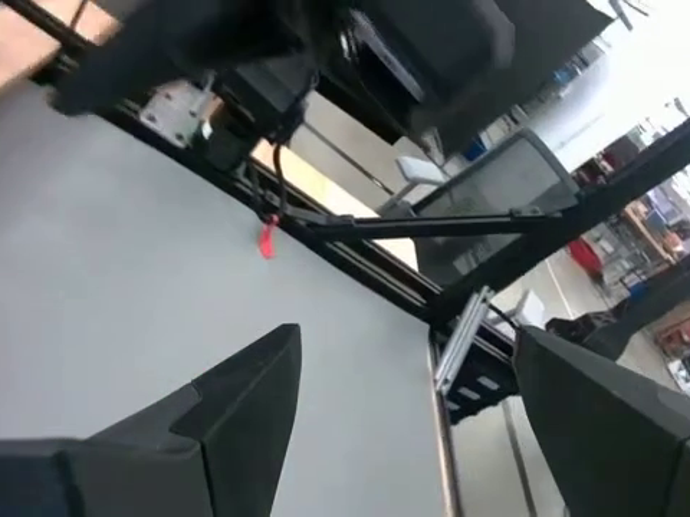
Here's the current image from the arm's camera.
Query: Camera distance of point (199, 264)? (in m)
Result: ~0.432 m
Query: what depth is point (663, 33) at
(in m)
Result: ~3.583 m
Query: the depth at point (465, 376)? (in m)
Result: ~0.728 m
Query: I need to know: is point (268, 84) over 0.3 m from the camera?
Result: Yes
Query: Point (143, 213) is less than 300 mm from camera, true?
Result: No
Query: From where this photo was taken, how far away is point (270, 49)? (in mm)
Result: ~153 mm
